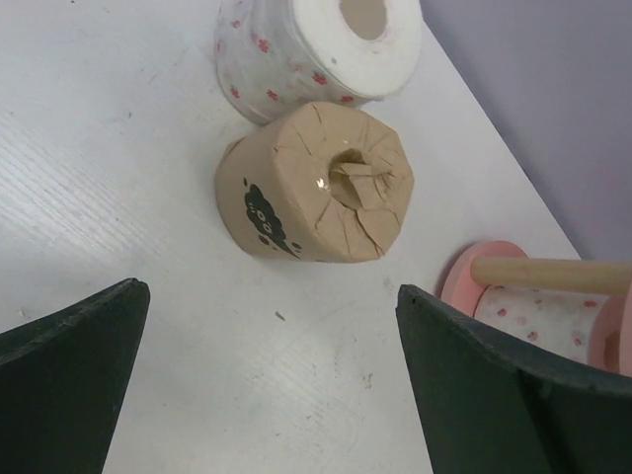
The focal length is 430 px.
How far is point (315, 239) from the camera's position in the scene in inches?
10.30

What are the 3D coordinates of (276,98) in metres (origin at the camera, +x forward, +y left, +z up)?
(0.313, 0.029, 0.102)

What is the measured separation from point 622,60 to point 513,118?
0.131 metres

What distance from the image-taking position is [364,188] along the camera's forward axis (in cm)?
27.9

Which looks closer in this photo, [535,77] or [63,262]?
[63,262]

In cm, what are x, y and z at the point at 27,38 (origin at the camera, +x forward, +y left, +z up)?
(26.6, 19.0, 13.1)

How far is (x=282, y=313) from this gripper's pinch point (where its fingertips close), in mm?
232

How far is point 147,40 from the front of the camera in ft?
1.016

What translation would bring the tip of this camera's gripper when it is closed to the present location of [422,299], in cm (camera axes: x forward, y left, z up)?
(-2.1, -4.7, 0.0)

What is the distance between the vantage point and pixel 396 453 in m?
0.453

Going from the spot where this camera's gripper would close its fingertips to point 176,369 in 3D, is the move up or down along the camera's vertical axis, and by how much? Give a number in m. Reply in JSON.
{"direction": "down", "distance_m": 0.084}

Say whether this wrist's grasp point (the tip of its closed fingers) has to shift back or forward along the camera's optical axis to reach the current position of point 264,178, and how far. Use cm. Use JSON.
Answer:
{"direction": "forward", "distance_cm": 11.3}

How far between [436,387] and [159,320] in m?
0.253

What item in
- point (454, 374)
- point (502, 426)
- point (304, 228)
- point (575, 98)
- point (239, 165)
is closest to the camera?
point (502, 426)

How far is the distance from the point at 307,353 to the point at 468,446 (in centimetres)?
30.5

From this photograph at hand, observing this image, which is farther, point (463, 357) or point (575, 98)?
point (575, 98)

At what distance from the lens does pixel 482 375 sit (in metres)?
0.087

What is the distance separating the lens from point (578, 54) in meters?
0.441

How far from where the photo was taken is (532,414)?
2.76 inches

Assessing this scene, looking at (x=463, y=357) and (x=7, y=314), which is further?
(x=7, y=314)

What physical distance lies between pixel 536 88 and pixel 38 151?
1.632 feet

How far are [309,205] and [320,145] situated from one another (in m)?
0.038

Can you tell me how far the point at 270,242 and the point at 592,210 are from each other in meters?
0.503

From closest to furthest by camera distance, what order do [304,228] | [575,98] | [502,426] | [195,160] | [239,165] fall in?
[502,426]
[304,228]
[239,165]
[195,160]
[575,98]

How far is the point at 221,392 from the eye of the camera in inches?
13.48

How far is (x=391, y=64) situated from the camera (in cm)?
29.0

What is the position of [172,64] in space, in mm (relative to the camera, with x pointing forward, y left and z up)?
(320, 110, 132)
